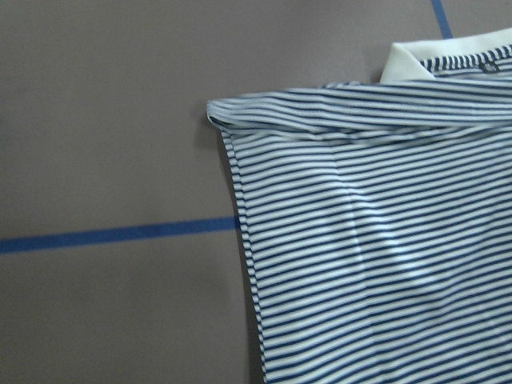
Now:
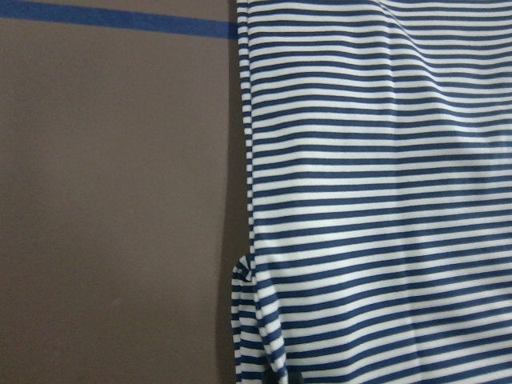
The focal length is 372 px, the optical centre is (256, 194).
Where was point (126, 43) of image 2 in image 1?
[160, 249]
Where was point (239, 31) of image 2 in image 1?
[242, 222]
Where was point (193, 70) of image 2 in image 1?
[211, 261]
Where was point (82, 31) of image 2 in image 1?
[127, 246]
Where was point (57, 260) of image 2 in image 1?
out of view
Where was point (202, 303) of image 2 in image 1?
out of view
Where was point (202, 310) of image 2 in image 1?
out of view
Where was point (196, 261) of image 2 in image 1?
out of view
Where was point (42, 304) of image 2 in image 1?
out of view
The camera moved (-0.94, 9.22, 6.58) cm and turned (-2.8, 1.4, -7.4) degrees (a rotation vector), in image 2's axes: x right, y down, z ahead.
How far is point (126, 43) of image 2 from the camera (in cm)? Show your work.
Match in image 1: (160, 249)
Lens distortion: small
Without the rotation = (160, 249) rotated by (2.8, -1.4, 7.4) degrees = (146, 218)
Parallax in y = 218 - 43 = 175 px
Pixels from centre = 218 - 194 = 24 px
Depth = (focal length * move down - pixels from centre * move ahead) / parallax = (372 * 9.22 - 24 * 6.58) / 175 = (3429.84 - 157.92) / 175 = 3271.92 / 175 = 18.7 cm
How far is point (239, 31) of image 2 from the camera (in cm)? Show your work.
Match in image 1: (242, 222)
Lens distortion: small
Without the rotation = (242, 222) rotated by (2.8, -1.4, 7.4) degrees = (231, 201)
Parallax in y = 201 - 31 = 170 px
Pixels from centre = 201 - 194 = 7 px
Depth = (focal length * move down - pixels from centre * move ahead) / parallax = (372 * 9.22 - 7 * 6.58) / 170 = (3429.84 - 46.06) / 170 = 3383.78 / 170 = 19.9 cm
